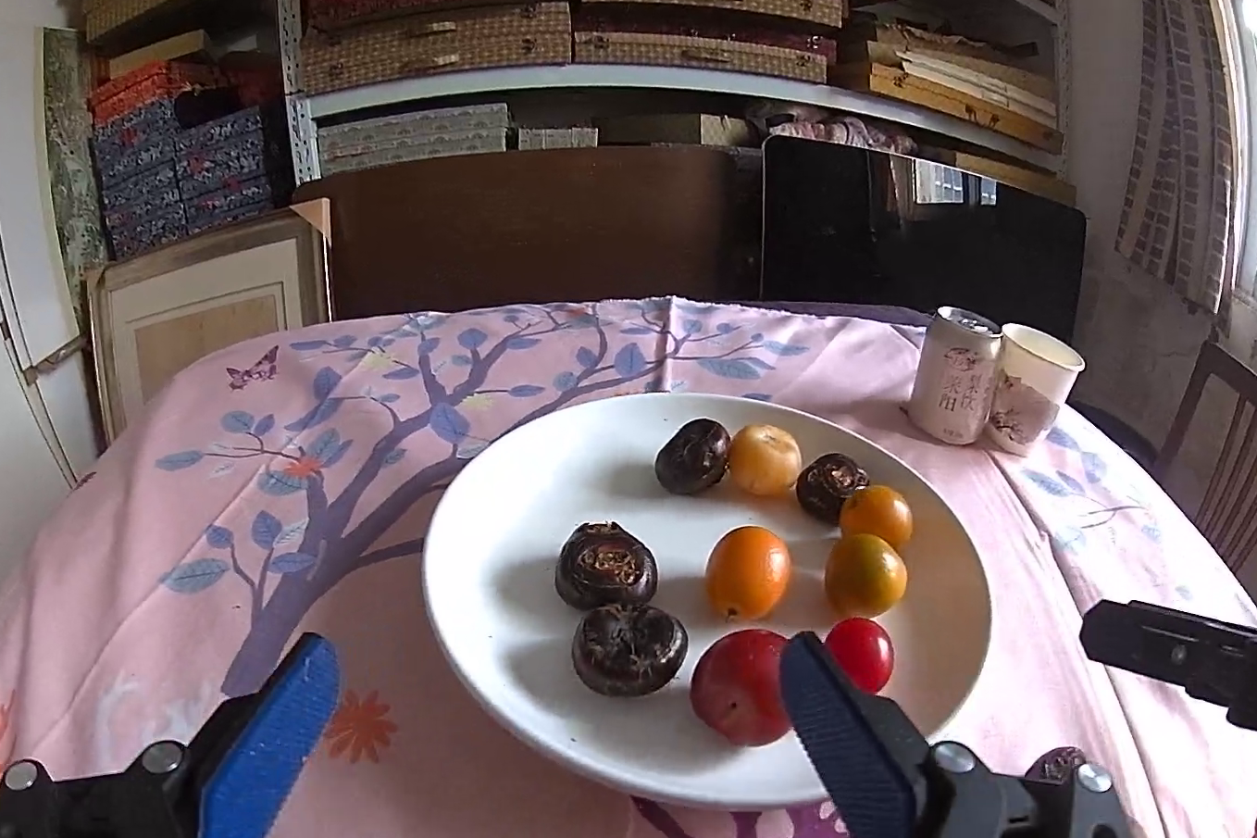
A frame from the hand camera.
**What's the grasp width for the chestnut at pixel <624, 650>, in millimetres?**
Approximately 41 millimetres.

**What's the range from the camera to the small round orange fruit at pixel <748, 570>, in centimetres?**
Approximately 21.5 centimetres.

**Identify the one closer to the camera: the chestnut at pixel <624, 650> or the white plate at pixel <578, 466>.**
Should be the chestnut.

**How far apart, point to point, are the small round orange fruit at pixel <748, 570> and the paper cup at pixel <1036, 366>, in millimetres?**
Straight line: 290 millimetres.

